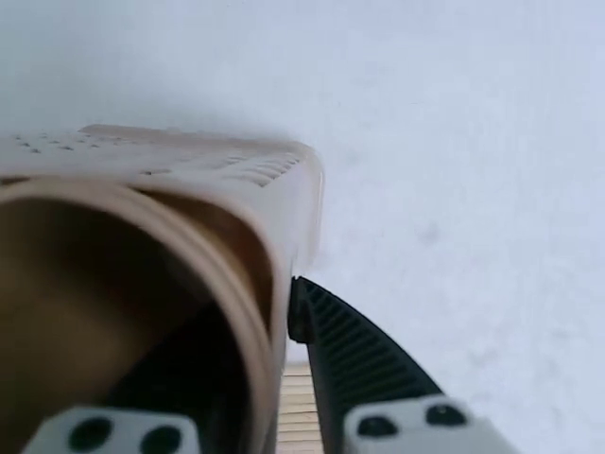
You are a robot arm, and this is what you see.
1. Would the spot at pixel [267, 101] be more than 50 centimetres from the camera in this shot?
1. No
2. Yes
1.
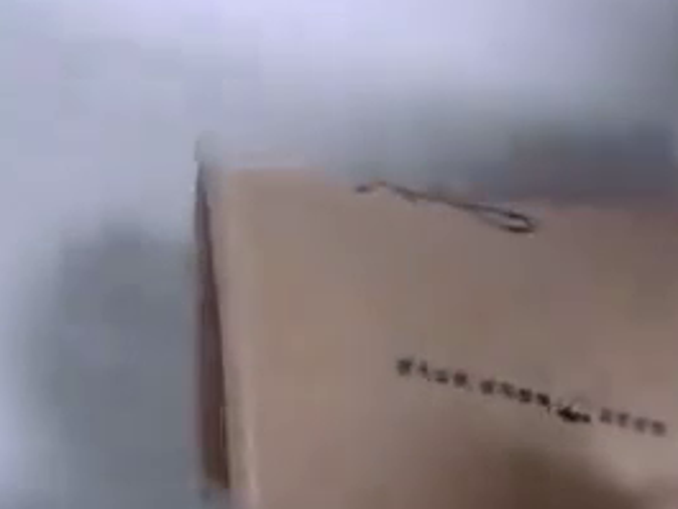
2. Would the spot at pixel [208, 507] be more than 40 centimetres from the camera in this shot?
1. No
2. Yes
1.
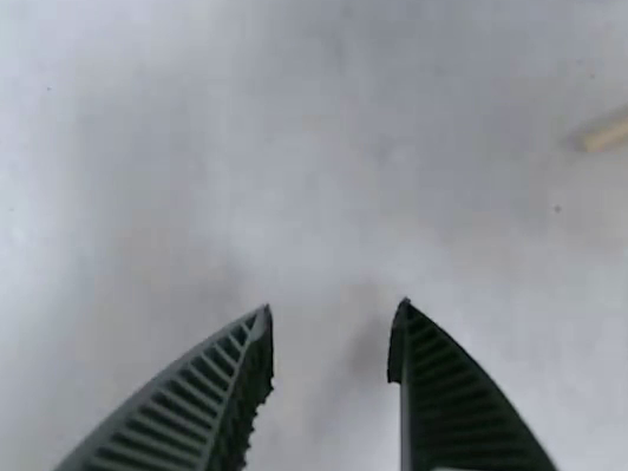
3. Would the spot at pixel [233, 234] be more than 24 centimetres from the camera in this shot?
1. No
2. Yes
1.
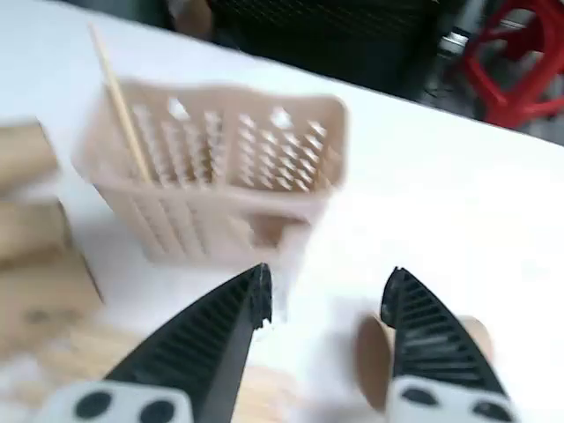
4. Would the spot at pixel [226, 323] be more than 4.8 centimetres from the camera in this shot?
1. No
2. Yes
2.
